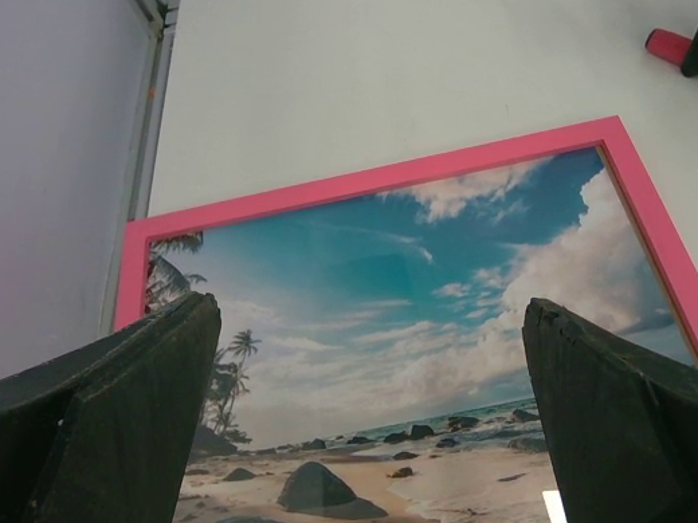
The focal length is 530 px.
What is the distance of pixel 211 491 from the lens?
0.37 metres

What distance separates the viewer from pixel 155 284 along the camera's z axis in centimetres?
44.8

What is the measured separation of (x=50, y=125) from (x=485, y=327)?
0.42 metres

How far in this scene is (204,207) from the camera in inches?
18.64

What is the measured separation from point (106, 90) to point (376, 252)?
369 mm

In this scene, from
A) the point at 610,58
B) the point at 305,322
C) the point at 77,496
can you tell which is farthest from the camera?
the point at 610,58

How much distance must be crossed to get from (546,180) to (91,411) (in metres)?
0.40

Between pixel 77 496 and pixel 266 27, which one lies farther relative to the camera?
pixel 266 27

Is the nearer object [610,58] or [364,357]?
[364,357]

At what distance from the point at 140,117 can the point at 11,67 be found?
0.539 ft

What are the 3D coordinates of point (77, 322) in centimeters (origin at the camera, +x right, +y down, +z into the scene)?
(-23.6, 5.3, 47.4)

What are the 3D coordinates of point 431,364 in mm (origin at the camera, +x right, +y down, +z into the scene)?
(59, 72, 372)

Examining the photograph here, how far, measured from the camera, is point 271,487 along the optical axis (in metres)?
0.36

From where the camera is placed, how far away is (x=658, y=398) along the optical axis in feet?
0.26

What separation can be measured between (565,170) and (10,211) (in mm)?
442

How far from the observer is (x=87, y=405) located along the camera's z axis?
0.282ft

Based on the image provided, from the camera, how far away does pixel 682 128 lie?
0.42 meters

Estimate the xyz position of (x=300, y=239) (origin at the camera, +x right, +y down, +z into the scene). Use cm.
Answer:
(-4.0, -1.9, 44.0)

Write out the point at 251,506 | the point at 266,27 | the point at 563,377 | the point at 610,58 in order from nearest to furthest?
the point at 563,377 < the point at 251,506 < the point at 610,58 < the point at 266,27

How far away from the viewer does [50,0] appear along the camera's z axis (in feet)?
1.67

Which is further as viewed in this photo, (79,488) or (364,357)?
(364,357)

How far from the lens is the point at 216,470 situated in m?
0.37

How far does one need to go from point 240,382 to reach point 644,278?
30.3 cm
